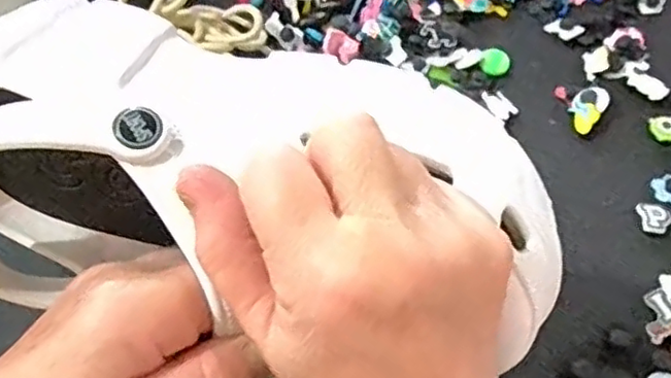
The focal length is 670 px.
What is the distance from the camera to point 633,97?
0.527 m

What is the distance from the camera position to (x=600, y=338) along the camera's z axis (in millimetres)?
400

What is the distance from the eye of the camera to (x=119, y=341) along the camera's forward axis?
0.649ft

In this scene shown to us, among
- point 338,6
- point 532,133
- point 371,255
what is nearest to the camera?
point 371,255

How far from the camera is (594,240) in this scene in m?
0.441

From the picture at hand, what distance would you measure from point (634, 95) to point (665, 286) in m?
0.169

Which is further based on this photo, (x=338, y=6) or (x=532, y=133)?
(x=338, y=6)

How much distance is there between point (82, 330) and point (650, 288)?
0.351 meters

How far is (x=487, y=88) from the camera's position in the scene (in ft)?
1.734

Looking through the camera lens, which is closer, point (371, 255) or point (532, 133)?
point (371, 255)

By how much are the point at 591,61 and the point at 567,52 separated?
0.074 ft

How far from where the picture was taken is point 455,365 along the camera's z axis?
7.91 inches

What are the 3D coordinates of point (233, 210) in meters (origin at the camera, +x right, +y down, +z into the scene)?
(-0.030, 0.007, 0.196)

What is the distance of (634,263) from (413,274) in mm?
307

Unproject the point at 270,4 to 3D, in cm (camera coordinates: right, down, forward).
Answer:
(-5.6, -15.0, 57.9)

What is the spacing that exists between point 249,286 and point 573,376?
255 millimetres

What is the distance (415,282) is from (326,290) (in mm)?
24

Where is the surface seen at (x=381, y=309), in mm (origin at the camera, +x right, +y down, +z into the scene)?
(12, 33, 176)

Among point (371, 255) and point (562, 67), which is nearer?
point (371, 255)

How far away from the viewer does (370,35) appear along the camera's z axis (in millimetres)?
559

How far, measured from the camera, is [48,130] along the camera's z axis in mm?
217

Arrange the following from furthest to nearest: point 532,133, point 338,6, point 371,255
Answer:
point 338,6 > point 532,133 > point 371,255

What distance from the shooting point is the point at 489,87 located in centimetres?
52.8
